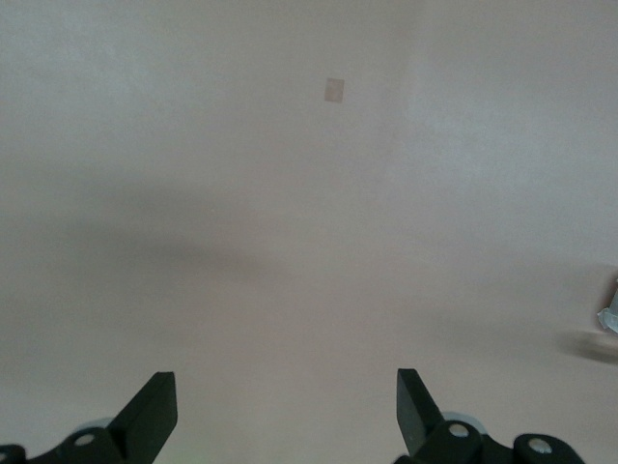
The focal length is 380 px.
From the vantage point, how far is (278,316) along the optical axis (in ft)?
1.832

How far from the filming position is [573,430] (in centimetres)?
60.4

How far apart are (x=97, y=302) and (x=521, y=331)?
642 millimetres

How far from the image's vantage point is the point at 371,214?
528mm

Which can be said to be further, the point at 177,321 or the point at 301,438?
the point at 301,438

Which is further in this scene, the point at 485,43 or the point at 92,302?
the point at 92,302

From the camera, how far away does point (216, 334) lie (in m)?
0.564

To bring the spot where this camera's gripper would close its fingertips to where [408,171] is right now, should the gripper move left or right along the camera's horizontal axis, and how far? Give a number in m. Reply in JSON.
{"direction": "right", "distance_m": 0.144}

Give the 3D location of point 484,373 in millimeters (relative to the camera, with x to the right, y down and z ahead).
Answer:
(270, 215, 582)

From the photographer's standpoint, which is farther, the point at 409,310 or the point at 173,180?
the point at 409,310

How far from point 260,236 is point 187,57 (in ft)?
0.831

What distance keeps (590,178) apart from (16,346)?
87.7cm

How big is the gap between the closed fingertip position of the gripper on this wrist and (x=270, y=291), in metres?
0.390

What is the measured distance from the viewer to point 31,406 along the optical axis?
1.923 feet

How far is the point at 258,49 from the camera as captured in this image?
482 millimetres

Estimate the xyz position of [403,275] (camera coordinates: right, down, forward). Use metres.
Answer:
(0.133, 0.057, 0.547)

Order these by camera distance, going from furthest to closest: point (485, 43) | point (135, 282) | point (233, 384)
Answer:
1. point (233, 384)
2. point (135, 282)
3. point (485, 43)

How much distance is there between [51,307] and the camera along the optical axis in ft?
1.811

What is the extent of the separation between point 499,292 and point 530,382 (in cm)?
16.4

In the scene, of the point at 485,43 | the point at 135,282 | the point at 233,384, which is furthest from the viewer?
the point at 233,384

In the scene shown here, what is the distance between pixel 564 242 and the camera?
540 mm

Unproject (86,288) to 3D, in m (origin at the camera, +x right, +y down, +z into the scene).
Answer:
(-0.332, 0.077, 0.546)

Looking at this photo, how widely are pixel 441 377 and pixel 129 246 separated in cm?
51.0

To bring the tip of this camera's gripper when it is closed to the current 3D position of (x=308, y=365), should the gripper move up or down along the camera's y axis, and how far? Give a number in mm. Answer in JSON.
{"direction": "down", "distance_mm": 137}

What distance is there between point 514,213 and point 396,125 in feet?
0.694

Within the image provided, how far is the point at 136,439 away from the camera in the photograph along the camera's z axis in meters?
0.118

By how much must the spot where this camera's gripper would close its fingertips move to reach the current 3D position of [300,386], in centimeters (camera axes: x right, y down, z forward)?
(-0.7, 17.2, 41.9)
